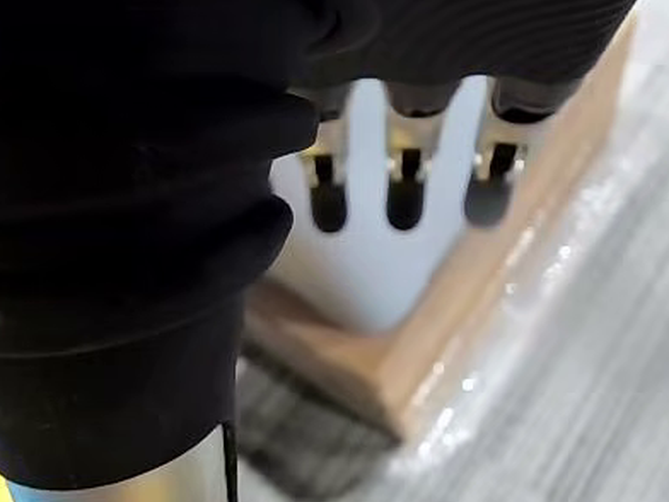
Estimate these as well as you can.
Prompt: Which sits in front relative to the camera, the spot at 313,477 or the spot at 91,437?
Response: The spot at 91,437

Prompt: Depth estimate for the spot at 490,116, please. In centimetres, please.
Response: About 12.2 cm

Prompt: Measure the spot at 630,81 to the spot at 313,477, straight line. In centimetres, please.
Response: About 67.3 cm

